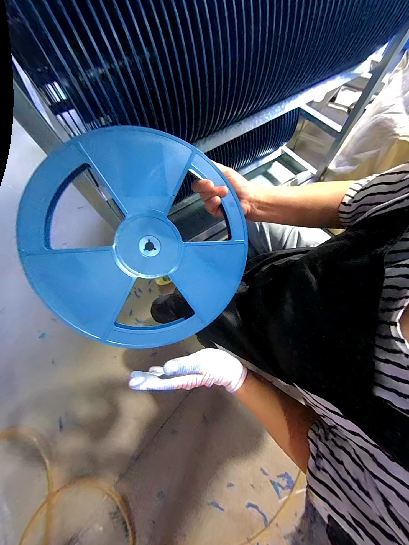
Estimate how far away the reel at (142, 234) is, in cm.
28.5
